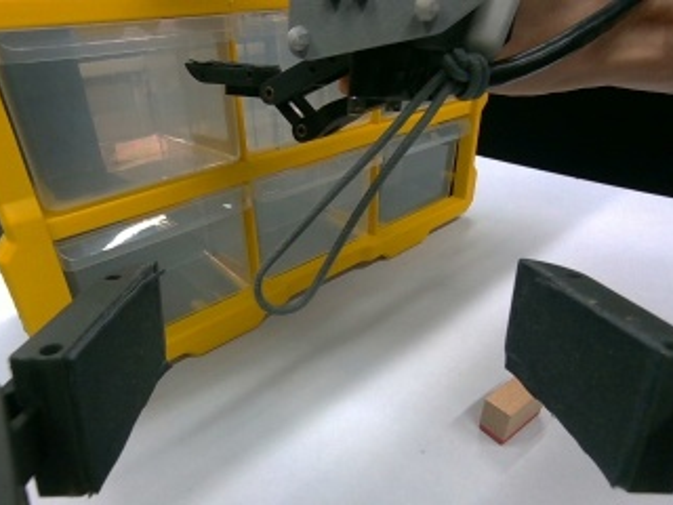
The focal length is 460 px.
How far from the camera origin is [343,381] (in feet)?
0.940

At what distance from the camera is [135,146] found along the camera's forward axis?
9.31 inches

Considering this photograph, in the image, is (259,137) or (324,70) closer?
(324,70)

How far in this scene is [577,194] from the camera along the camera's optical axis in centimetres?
53.4

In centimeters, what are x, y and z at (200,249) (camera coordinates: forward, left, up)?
(29.1, 8.9, 0.2)

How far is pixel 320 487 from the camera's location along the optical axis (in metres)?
0.225

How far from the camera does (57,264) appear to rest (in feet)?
0.716

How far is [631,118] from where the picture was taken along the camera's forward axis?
918 mm

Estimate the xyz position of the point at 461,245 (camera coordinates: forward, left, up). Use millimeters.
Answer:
(435, -115, 7)

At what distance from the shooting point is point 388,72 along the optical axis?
173mm

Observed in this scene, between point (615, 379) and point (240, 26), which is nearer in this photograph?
point (615, 379)

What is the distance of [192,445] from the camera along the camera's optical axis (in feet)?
0.799

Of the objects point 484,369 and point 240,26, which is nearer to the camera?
point 240,26

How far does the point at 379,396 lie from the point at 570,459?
0.334 feet

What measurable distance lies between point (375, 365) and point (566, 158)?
0.885 meters

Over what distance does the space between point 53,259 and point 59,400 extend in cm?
18.3

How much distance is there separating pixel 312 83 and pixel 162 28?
8.5 cm
